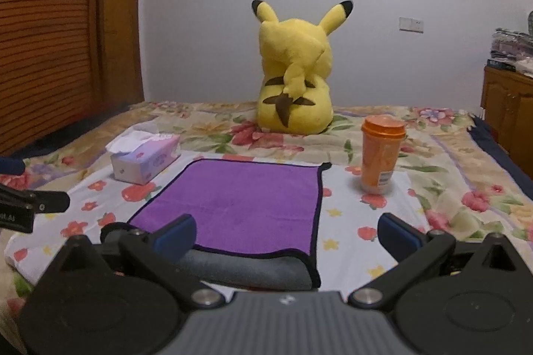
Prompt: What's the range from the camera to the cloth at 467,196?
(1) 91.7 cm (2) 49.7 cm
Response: 2

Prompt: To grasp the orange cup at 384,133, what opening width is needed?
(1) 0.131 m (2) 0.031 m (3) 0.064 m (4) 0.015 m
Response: 3

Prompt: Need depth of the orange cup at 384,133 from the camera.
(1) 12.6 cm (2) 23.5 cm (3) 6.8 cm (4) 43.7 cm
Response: 4

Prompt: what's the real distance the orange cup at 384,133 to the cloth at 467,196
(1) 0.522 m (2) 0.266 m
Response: 2

